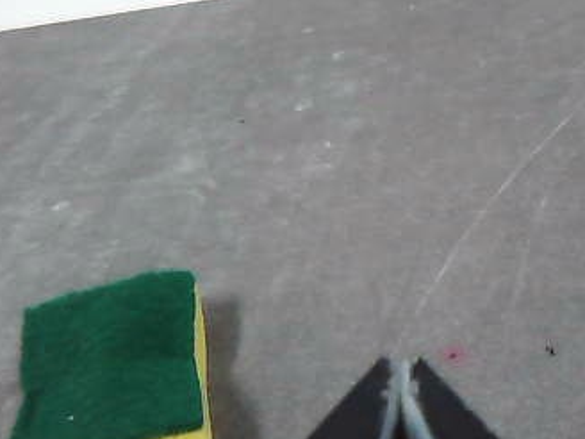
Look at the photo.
distance from camera to the spot at pixel x=361, y=95?
(A) 529 mm
(B) 1106 mm
(C) 253 mm
(D) 2309 mm
(A)
Where along the depth axis is the spot at pixel x=115, y=402, counting from the camera?
(A) 281 mm
(B) 612 mm
(A)
Of the spot at pixel x=111, y=345 and the spot at pixel x=350, y=86, which is a longer way from the camera?
(A) the spot at pixel x=111, y=345
(B) the spot at pixel x=350, y=86
(B)
Would you say the spot at pixel x=295, y=354 lies more than 200 mm from where the camera is?
(A) No
(B) Yes
(B)
depth of the spot at pixel x=566, y=359
(A) 595 mm
(B) 141 mm
(C) 290 mm
(C)
